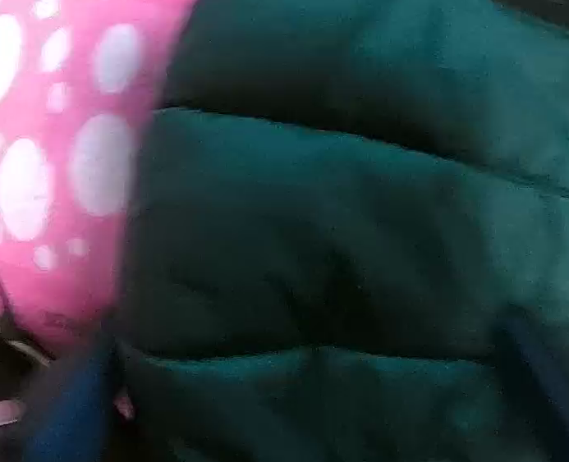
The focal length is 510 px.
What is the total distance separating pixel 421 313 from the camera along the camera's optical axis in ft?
0.314

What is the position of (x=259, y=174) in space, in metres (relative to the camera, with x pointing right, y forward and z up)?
(-0.004, 0.091, 0.010)

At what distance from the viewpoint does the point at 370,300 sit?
94mm

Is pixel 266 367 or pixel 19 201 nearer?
pixel 266 367

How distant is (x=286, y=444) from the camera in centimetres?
9.3

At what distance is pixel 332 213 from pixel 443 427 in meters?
0.051

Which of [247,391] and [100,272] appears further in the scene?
[100,272]

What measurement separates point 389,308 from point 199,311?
0.117ft

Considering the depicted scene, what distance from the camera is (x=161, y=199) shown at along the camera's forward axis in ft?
0.292

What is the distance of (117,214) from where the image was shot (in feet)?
0.378

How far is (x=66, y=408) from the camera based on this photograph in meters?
0.078

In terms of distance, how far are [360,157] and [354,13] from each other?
0.031 metres

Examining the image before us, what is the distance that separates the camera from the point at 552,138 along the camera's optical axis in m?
0.102

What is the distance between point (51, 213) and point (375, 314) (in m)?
0.080

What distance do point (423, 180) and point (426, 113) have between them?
1.4 centimetres

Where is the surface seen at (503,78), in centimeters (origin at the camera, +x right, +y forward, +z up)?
(4.9, 10.2, 3.4)

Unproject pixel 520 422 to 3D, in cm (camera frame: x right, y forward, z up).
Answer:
(5.1, 9.7, -4.3)

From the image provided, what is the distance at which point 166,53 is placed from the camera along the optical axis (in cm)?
11.2

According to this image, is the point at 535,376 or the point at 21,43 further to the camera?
the point at 21,43

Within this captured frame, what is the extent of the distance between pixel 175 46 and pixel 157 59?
0.067 feet

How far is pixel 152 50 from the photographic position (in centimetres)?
11.2
